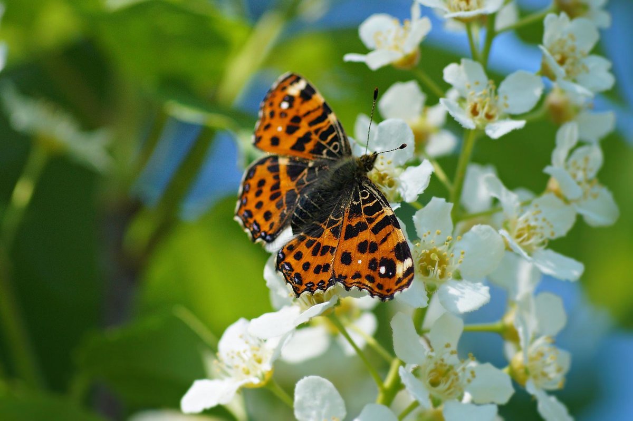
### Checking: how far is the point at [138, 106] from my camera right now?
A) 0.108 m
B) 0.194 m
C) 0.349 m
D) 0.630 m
B

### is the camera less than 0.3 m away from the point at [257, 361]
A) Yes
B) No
A

